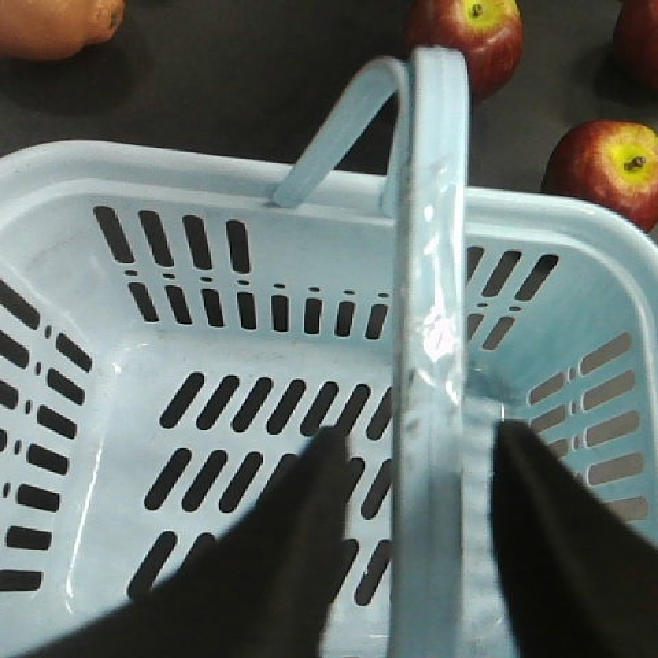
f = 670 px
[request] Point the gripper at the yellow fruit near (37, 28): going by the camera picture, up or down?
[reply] up
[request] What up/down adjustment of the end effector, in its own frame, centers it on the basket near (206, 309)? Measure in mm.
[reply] down: 60
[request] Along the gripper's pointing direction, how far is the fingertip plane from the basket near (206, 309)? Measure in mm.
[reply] 225
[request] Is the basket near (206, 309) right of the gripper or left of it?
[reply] left
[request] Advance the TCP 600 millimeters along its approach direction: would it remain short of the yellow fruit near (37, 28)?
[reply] no
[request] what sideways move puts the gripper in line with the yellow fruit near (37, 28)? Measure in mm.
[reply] left: 208
